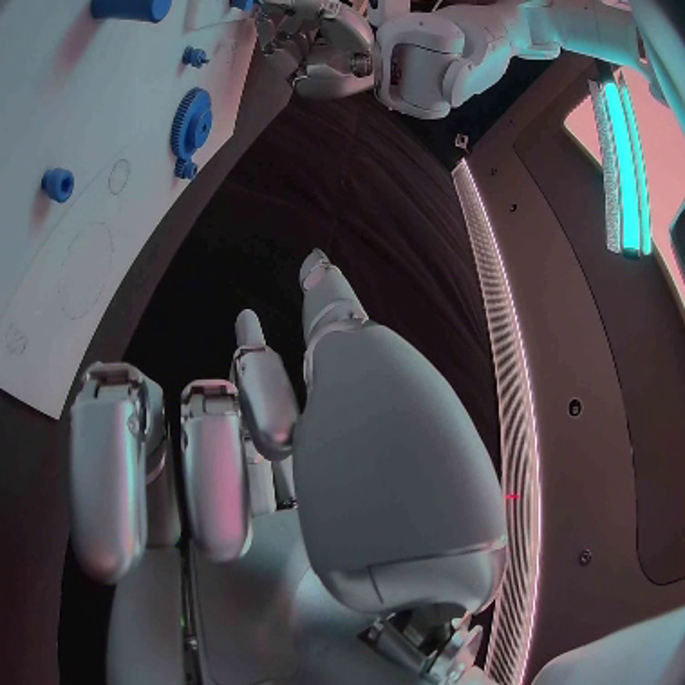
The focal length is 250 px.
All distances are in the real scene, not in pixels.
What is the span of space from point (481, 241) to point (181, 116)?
2.610 m

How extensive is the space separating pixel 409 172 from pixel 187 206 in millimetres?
1856

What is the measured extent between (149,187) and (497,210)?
2.686 m

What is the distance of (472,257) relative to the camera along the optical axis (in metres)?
2.137

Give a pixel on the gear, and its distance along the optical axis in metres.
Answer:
(190, 121), 0.169 metres

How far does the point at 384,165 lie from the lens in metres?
1.471

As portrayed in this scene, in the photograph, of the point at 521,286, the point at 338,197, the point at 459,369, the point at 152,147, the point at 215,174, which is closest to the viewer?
the point at 152,147

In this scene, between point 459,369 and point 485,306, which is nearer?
point 459,369

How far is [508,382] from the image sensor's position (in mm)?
1620

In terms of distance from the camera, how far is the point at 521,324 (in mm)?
1686

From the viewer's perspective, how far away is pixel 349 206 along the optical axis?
3.472 ft

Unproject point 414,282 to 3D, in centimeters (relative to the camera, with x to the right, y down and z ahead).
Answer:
(37.9, -25.0, 124.0)

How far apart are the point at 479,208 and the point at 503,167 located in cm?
44.3

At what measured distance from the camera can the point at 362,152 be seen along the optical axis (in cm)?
133.9

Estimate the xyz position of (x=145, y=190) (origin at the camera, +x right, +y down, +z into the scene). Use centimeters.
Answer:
(-17.7, -11.8, 16.2)

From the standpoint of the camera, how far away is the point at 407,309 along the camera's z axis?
112.7 cm

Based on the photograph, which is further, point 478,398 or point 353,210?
point 478,398

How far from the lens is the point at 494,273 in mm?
1987
